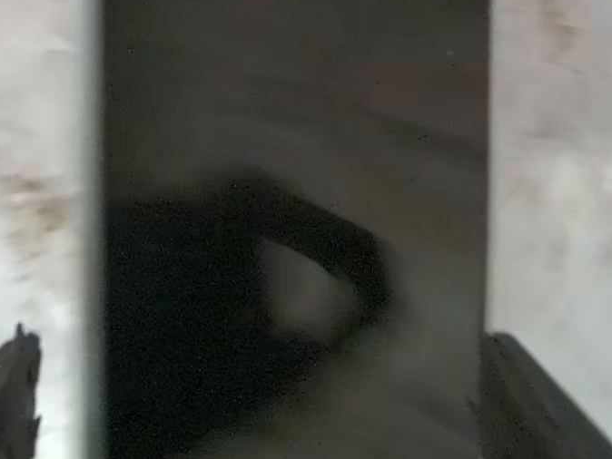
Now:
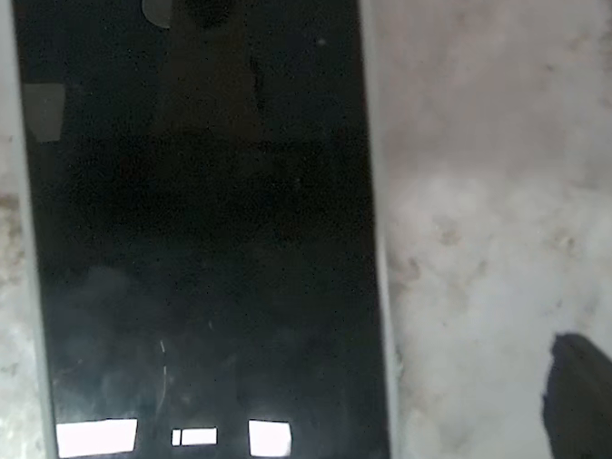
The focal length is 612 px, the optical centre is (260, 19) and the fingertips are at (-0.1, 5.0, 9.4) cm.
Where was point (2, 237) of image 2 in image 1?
[31, 216]
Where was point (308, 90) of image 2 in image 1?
[276, 67]
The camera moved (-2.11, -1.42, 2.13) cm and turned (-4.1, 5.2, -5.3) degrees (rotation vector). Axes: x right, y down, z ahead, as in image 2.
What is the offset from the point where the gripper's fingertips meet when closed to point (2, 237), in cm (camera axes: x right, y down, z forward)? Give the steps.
Match in image 1: (31, 216)
Lens distortion: small
Corrected for the turn = (31, 216) rotated by (4.1, -5.2, 5.3) degrees = (-45, 151)
Shift in y = 151 - 237 = -86 px
Pixels from centre = 151 - 19 = 132 px
Depth = (focal length * move down - pixels from centre * move ahead) / shift = (612 * (-1.42) - 132 * 2.13) / (-86) = (-869.04 - 281.16) / (-86) = -1150.2 / (-86) = 13.4 cm
Right of the camera: about -5.6 cm
Down from the camera: about 4.5 cm
From the fingertips = (right, down, depth) - fingertips = (-5.6, 4.5, 13.4) - (-0.1, 5.0, 9.4) = (-5.5, -0.5, 4.0) cm
Would the fingertips close on that exact spot? no
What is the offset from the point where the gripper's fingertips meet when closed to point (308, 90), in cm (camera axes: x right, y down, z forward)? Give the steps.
Match in image 1: (276, 67)
Lens distortion: small
Corrected for the turn = (276, 67) rotated by (4.1, -5.2, 5.3) degrees = (218, 22)
Shift in x = 218 - 308 = -90 px
Pixels from centre = 218 - 260 = -42 px
Depth = (focal length * move right - pixels from centre * move ahead) / shift = (612 * (-2.11) - (-42) * 2.13) / (-90) = (-1291.32 - (-89.46)) / (-90) = -1201.86 / (-90) = 13.4 cm
Right of the camera: about 1.0 cm
Down from the camera: about 1.4 cm
From the fingertips = (right, down, depth) - fingertips = (1.0, 1.4, 13.4) - (-0.1, 5.0, 9.4) = (1.1, -3.6, 4.0) cm
Would the fingertips close on that exact spot? no
